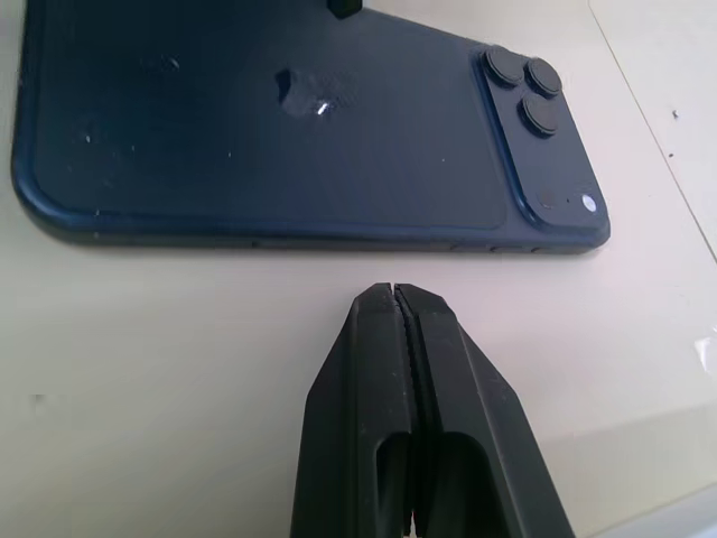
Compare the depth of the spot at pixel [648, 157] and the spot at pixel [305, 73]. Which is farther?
The spot at pixel [648, 157].
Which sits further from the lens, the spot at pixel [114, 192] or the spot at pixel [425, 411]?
The spot at pixel [114, 192] is further away.
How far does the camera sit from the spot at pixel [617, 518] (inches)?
The depth is 4.4 inches.
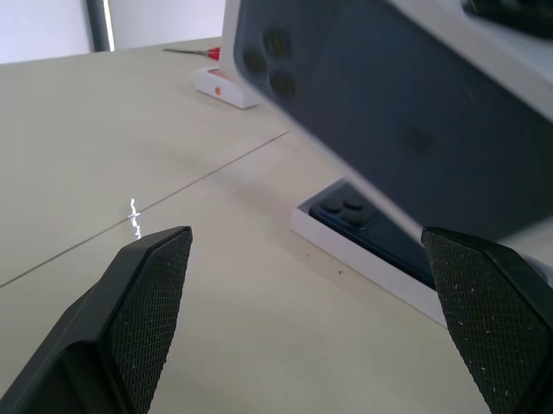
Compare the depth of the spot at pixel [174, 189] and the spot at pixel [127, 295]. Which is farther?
The spot at pixel [174, 189].
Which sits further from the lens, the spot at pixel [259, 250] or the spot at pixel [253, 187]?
The spot at pixel [253, 187] is further away.
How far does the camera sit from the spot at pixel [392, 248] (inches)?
The depth is 8.9 inches.
